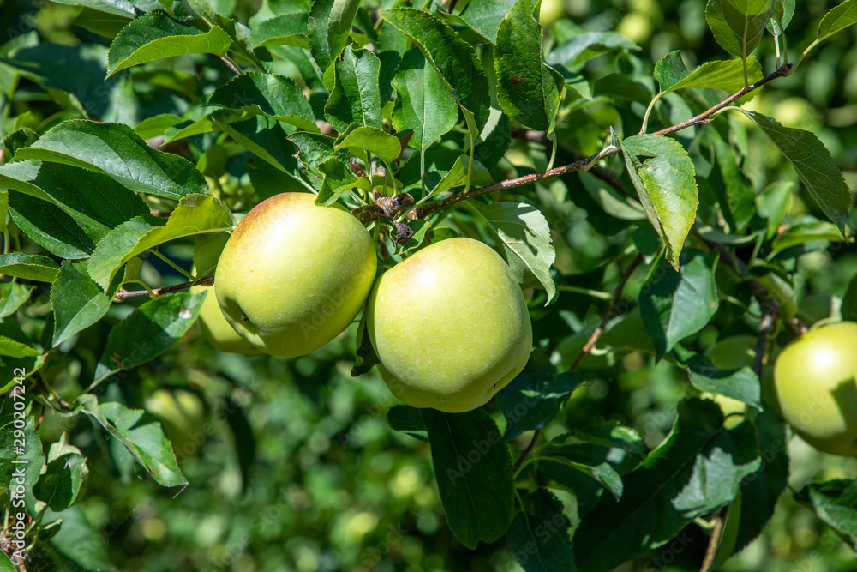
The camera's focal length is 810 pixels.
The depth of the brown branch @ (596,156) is 36 cm.
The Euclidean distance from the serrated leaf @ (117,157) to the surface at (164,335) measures 9 cm.
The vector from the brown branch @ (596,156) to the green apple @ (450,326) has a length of 10 cm.
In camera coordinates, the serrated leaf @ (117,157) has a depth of 38 cm.
